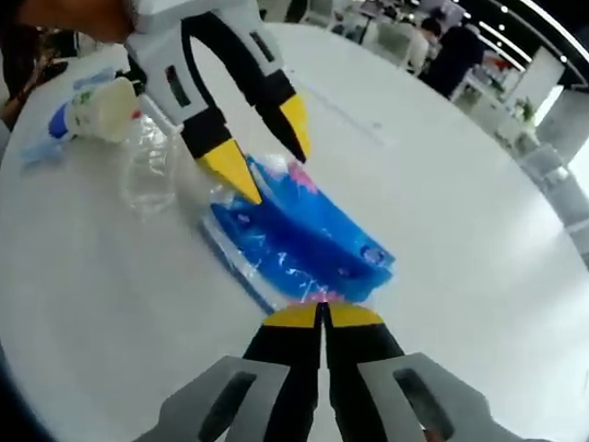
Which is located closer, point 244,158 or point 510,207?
point 244,158

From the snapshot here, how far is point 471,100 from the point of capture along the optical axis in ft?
6.197

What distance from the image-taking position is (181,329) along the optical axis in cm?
13.0

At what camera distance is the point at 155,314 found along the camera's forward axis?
13.0 centimetres

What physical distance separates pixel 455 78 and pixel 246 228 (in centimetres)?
258.1

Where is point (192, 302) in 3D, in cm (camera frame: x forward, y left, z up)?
(14.3, 7.1, -5.7)

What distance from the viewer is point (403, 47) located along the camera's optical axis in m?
1.542

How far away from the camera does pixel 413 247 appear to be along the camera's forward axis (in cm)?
20.9

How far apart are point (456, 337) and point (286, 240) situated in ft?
0.599

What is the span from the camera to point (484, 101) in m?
1.693

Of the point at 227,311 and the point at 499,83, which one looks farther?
the point at 499,83

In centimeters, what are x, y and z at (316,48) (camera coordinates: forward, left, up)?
(53.9, -5.0, 49.9)

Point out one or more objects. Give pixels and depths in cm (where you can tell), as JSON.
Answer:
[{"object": "clear bottle", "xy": [146, 167]}, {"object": "white table", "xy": [469, 217], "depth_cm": 26.0}, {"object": "blue plastic packet", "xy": [294, 239], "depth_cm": 16.4}]

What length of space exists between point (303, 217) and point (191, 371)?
13.3 centimetres

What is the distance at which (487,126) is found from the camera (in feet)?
5.965

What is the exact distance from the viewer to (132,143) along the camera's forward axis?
20.4 centimetres

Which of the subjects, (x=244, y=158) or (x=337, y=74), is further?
(x=337, y=74)

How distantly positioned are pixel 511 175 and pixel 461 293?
53.1cm
